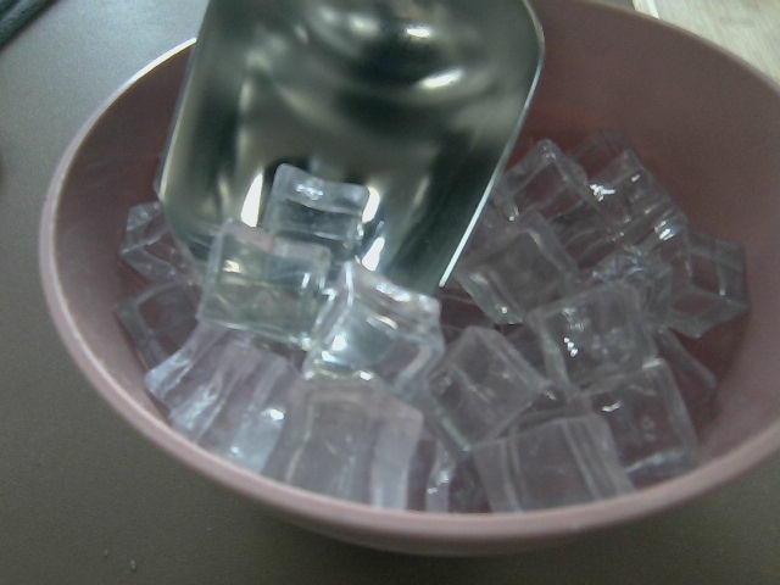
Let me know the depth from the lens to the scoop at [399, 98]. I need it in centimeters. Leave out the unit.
19.2
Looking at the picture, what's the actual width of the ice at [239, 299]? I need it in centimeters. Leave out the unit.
3.4
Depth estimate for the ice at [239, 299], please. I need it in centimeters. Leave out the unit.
16.3
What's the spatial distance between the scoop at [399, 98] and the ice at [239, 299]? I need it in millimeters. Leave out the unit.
87
